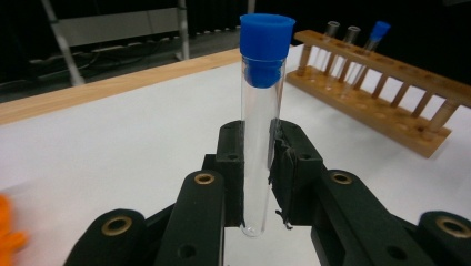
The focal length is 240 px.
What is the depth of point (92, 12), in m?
1.546
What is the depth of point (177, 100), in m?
0.361
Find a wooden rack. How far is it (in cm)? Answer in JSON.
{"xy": [419, 133], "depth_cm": 31.2}
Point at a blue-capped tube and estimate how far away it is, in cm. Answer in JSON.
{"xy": [266, 28], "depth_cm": 5.8}
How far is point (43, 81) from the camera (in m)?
1.522
